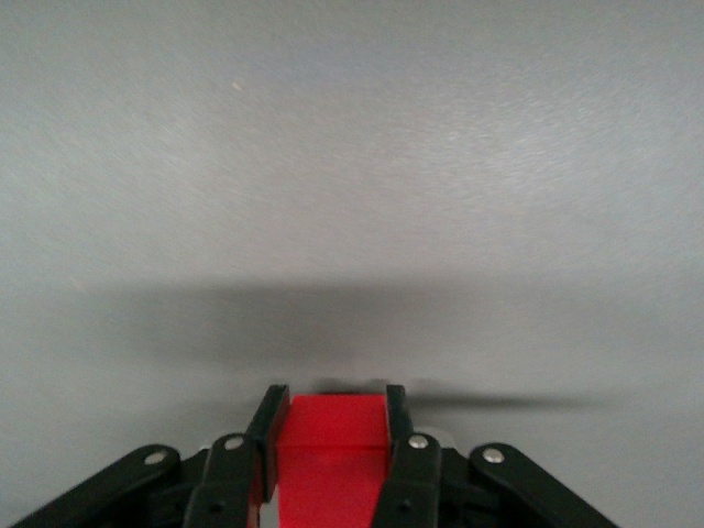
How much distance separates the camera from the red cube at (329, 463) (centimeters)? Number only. 13.0
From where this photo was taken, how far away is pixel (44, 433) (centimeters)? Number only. 18.4
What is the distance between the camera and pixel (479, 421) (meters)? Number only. 0.166
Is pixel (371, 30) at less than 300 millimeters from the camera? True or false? True
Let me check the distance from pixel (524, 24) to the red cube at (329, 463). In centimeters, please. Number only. 16.3
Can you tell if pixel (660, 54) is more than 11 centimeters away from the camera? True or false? True
